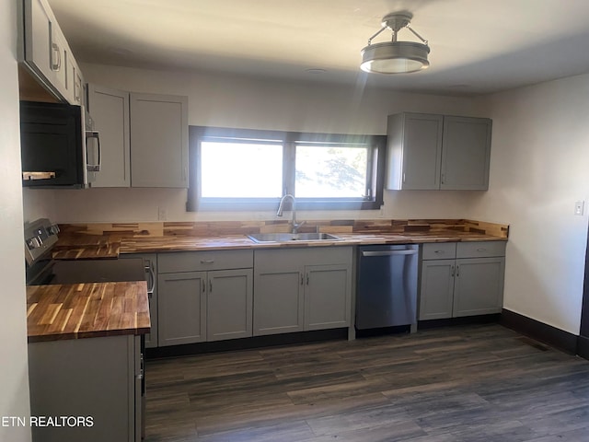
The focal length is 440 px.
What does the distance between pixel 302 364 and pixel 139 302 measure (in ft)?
5.77

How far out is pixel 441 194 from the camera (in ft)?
15.8

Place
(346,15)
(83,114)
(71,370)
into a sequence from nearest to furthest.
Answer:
(71,370), (83,114), (346,15)

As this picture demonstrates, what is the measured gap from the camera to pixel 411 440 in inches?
94.7

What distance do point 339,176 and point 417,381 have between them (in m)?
2.14

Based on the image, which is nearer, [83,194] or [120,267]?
[120,267]

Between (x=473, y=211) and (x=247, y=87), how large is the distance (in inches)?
110

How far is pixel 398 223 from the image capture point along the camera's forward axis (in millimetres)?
4660

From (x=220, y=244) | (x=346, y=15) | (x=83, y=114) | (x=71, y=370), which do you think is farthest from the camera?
(x=220, y=244)

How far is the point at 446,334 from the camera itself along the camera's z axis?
4.11 m

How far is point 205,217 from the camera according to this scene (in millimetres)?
4000

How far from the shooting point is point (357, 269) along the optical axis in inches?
152

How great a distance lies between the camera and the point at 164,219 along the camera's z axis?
3859mm

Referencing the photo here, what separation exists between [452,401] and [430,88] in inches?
114

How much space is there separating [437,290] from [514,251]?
887 mm

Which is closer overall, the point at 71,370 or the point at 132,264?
the point at 71,370

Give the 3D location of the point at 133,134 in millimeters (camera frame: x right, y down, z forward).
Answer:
(-1251, -670, 3422)

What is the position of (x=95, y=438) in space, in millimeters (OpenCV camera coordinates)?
(-763, 833, 1682)

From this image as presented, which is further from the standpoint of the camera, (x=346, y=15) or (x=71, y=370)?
(x=346, y=15)

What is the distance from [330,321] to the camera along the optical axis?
384cm

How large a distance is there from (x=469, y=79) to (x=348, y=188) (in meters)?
1.49

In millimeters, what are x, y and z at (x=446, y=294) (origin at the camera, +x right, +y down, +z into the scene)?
(1462, 702, 4219)

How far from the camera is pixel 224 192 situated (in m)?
4.08
